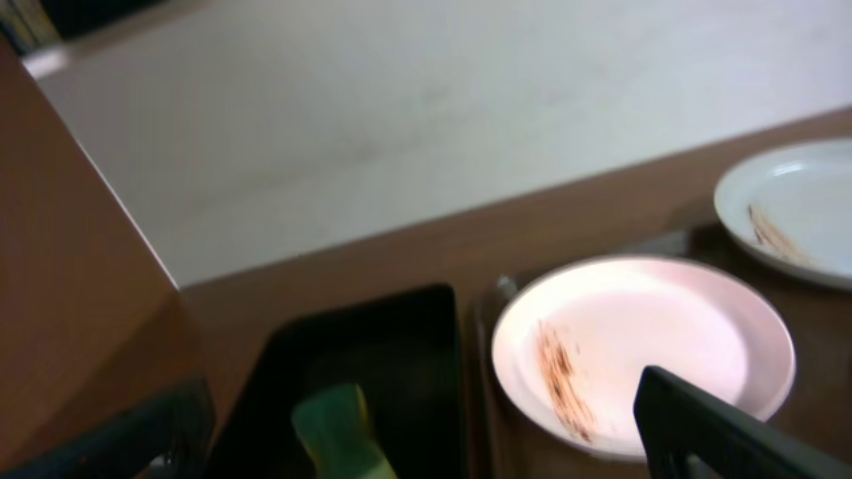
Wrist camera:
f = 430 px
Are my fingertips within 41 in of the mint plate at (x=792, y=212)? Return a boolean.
true
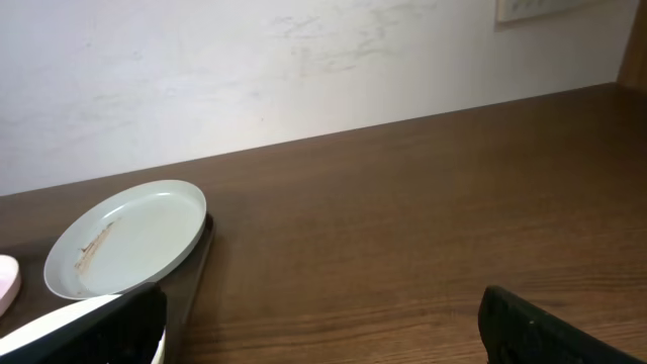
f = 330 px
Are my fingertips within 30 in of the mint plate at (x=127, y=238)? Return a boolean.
true
